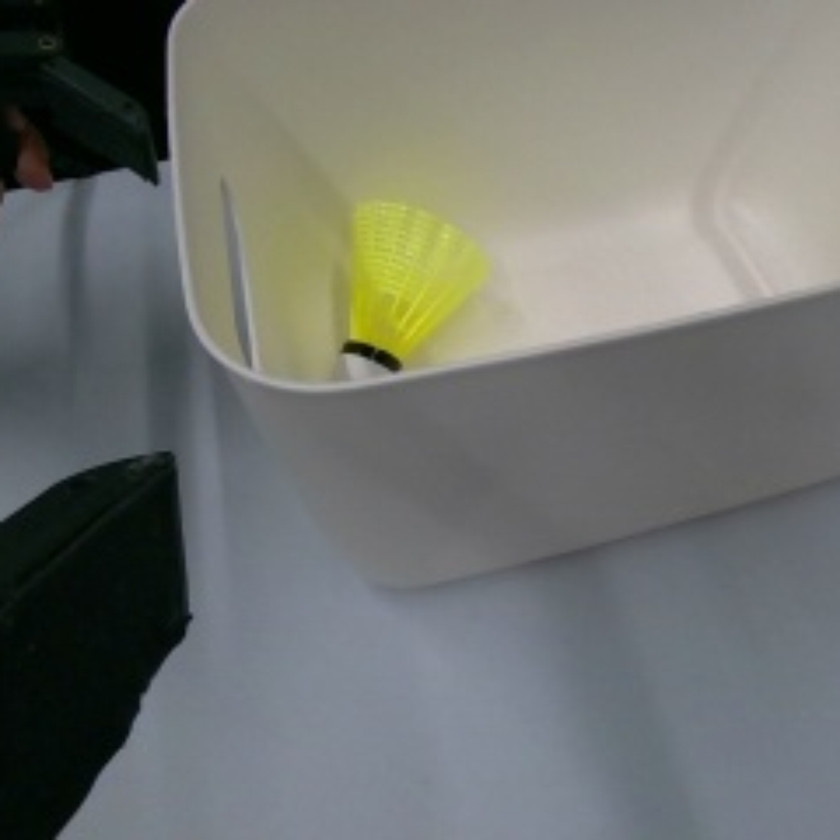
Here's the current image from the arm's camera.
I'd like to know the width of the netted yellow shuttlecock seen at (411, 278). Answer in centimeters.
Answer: 5.1 centimeters.
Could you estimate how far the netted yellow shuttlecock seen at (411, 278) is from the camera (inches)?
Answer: 12.4 inches.
